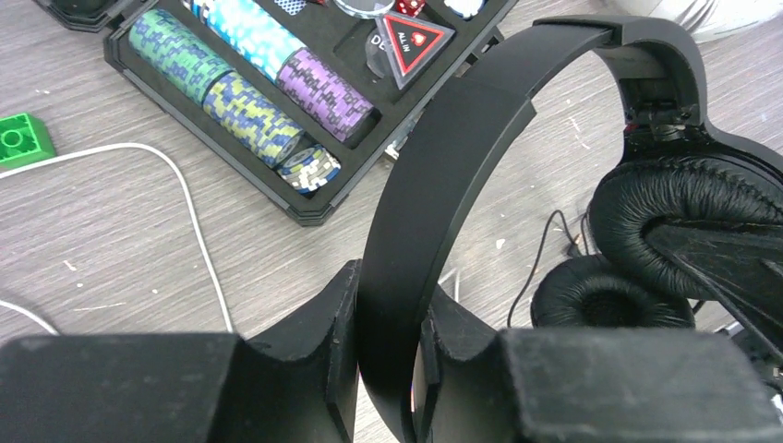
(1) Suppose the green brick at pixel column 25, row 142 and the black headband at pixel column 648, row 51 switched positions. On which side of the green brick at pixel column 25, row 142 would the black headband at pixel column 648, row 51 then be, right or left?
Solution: left
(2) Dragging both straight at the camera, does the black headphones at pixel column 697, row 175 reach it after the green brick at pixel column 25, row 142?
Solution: no
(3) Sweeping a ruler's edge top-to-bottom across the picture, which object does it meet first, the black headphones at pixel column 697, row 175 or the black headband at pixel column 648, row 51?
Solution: the black headband
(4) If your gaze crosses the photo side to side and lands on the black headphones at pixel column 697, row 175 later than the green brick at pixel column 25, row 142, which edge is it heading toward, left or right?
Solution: right
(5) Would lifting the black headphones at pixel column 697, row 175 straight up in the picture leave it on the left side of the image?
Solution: no
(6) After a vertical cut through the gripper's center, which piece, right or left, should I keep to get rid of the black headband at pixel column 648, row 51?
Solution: left
